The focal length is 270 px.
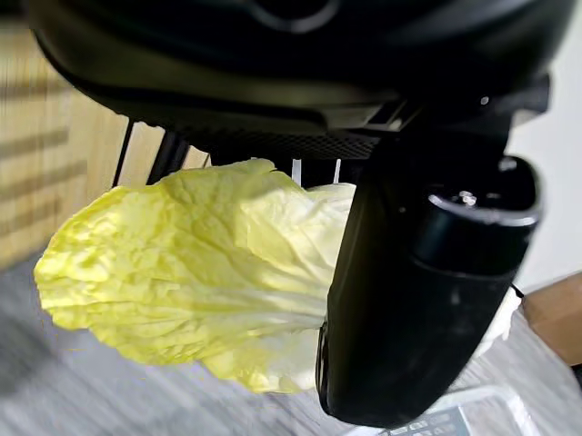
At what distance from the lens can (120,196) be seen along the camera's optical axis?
11.0 centimetres

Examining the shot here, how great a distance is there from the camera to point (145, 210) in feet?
0.36

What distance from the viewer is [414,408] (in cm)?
7.0

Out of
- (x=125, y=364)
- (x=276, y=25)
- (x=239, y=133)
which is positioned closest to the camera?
(x=276, y=25)

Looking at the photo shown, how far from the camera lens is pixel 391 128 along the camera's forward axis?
62mm

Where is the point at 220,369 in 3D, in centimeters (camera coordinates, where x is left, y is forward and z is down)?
(3.6, 11.9, 6.2)

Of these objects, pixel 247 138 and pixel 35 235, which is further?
pixel 35 235

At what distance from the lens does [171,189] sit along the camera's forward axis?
0.363 feet

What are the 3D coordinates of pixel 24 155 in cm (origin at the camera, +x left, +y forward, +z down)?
(40.2, 39.6, -10.0)

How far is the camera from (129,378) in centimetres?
59.8

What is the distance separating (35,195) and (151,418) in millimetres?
488

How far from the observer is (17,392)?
492 millimetres

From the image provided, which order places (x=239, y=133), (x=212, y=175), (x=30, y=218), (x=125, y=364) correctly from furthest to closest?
(x=125, y=364) > (x=30, y=218) > (x=212, y=175) > (x=239, y=133)

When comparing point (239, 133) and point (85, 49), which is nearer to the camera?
point (85, 49)

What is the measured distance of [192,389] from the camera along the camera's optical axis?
648mm

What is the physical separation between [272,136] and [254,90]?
0.03 metres

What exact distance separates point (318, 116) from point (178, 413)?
0.75 metres

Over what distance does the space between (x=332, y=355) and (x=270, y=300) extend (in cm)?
4.5

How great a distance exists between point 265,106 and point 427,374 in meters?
0.07

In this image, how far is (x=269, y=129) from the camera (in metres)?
0.07

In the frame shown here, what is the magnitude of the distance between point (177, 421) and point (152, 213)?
0.69m

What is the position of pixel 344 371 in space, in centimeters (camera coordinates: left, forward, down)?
(-1.0, 7.0, 3.7)

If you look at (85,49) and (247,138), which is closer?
(85,49)
